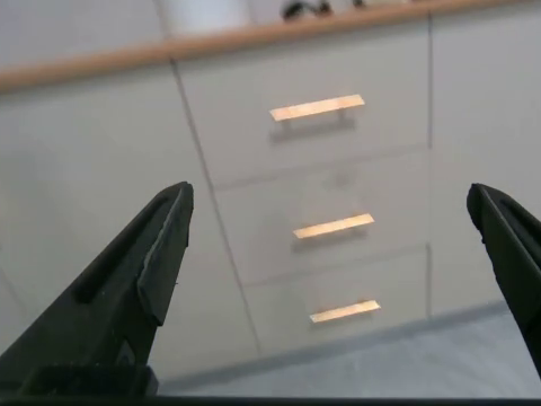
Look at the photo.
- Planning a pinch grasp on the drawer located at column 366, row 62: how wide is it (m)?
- 0.198 metres
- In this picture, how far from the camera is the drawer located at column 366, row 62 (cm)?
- 57.8 centimetres
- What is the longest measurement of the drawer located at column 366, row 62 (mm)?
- 387 millimetres
